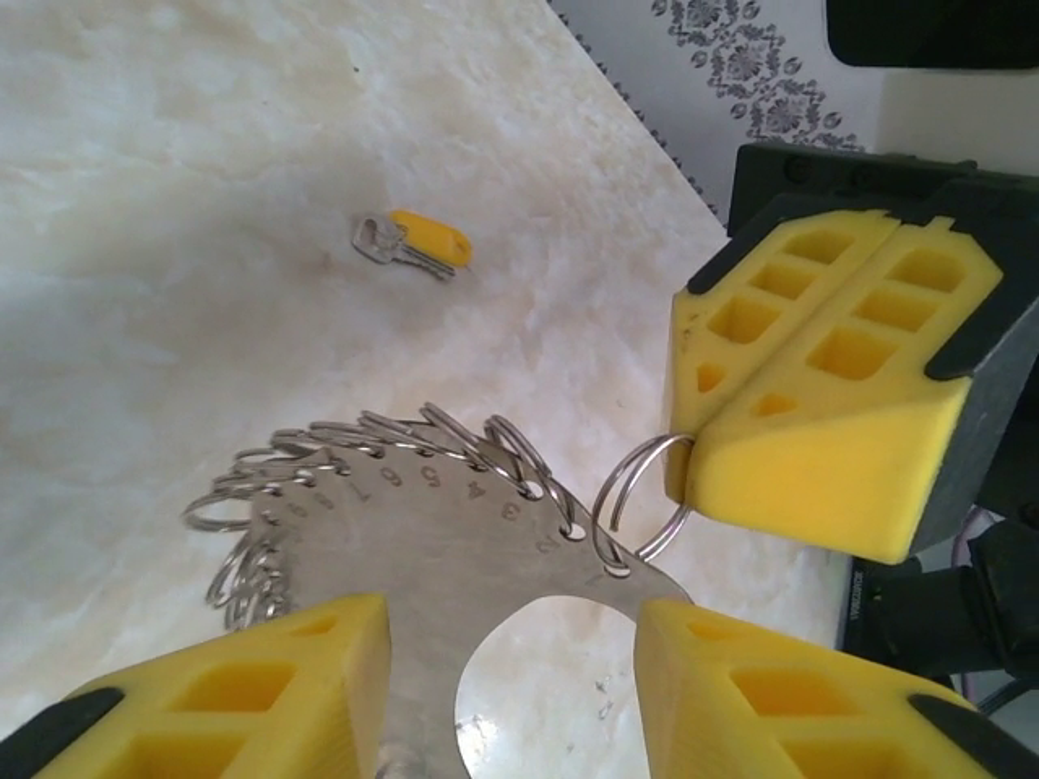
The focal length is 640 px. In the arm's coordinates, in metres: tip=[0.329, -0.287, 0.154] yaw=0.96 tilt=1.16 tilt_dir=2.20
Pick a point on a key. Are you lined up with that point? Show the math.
Key: pixel (414, 244)
Where the gripper would land if it went straight down: (227, 720)
Error right in the image: about 0.033 m
Error up in the image: about 0.210 m
Image right, in the arm's axes = (cos(yaw), sin(yaw)) = (cos(0.96), sin(0.96)) = (0.574, 0.819)
Image up, in the arm's axes = (-sin(yaw), cos(yaw)) = (-0.819, 0.574)
Move = error right * image right + error up * image up = 0.033 * (0.574, 0.819) + 0.210 * (-0.819, 0.574) = (-0.153, 0.148) m
Goal = tip + move = (0.329, -0.287) + (-0.153, 0.148) = (0.176, -0.139) m
Distance to move = sqrt((-0.153)^2 + 0.148^2) = 0.213 m
Lined up (within 0.02 m)? 0.213 >= 0.02, so no
